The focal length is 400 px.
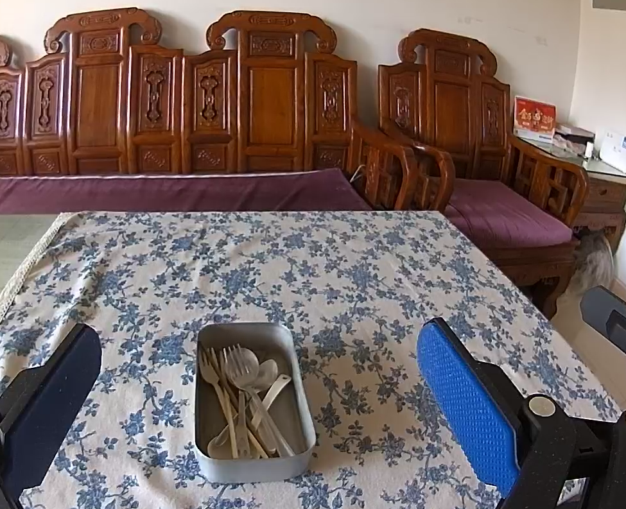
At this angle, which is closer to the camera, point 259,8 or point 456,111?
point 259,8

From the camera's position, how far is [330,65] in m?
1.45

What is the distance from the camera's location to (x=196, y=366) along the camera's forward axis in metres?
0.43

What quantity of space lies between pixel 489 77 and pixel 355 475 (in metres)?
1.77

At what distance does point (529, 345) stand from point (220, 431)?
1.654 ft

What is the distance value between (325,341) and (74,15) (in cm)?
154.7

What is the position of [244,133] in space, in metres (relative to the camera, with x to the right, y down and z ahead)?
(-0.259, -0.467, 1.464)

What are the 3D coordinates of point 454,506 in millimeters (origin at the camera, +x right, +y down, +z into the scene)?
(163, 278, 349)

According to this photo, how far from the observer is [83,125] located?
4.321ft

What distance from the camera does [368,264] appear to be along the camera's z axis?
0.78m

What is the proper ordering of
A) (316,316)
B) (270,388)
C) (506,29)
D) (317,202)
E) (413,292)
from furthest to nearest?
(506,29)
(317,202)
(413,292)
(316,316)
(270,388)

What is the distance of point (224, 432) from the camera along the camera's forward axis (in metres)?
0.40

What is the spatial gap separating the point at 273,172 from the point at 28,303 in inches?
43.35

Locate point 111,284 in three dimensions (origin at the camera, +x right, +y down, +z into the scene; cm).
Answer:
(-34.7, 5.8, 62.2)

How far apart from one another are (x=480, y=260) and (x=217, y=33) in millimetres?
1231

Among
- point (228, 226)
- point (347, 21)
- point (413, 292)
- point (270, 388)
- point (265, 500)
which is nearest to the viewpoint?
point (265, 500)

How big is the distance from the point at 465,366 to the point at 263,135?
4.878ft

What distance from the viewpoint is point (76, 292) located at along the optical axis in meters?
0.58

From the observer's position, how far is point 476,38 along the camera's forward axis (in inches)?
60.58

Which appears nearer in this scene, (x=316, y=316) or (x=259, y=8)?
(x=316, y=316)

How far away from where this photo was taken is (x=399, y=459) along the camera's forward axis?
0.41 meters

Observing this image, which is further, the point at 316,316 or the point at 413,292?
the point at 413,292

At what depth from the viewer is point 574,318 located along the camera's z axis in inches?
58.95
